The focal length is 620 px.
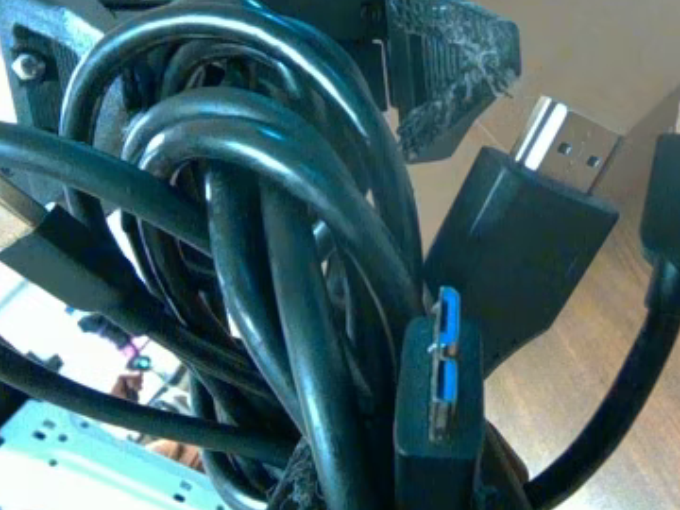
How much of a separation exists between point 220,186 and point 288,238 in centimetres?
1.2

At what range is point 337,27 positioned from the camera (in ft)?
0.706

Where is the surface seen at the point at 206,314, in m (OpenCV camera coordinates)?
(-0.024, 0.011, 0.119)

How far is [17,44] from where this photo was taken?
170mm

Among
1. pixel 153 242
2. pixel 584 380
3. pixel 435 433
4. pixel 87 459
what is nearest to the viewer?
pixel 435 433

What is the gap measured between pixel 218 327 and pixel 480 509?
68 millimetres

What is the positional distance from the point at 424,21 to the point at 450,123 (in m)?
0.034

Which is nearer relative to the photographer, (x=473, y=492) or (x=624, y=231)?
(x=473, y=492)

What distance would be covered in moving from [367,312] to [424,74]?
0.440 feet

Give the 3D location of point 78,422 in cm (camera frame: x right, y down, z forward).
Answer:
(-18.5, 11.9, 47.1)

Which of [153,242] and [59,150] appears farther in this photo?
[153,242]

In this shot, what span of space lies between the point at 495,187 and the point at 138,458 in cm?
42.7

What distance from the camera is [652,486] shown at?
429 mm

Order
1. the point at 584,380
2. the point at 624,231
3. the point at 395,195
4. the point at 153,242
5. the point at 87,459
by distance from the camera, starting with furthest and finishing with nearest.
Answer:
the point at 624,231 > the point at 584,380 > the point at 87,459 > the point at 153,242 > the point at 395,195

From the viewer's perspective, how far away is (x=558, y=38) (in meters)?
0.869

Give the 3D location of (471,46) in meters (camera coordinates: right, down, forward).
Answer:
(0.038, -0.061, 0.173)

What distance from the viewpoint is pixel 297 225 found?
7.9 centimetres

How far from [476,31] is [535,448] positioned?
0.486 metres

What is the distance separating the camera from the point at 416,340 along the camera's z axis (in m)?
0.077

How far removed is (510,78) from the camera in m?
0.166

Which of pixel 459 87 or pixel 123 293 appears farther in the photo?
pixel 459 87

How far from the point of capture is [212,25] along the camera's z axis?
95mm

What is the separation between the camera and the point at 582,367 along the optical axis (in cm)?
59.0
